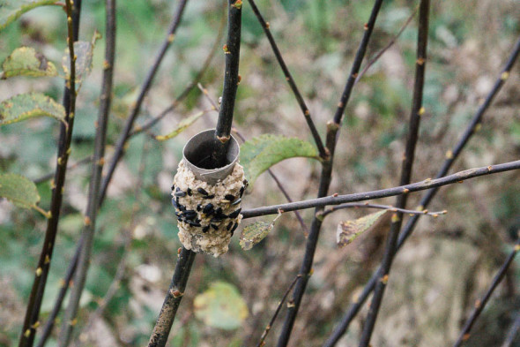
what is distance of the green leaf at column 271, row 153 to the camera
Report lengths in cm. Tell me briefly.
Looks like 65.0 cm.
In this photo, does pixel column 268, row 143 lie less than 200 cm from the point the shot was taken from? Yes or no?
Yes
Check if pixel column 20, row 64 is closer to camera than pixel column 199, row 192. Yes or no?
No
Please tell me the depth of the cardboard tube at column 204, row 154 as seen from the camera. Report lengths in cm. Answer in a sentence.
It's roughly 57.0 cm from the lens.
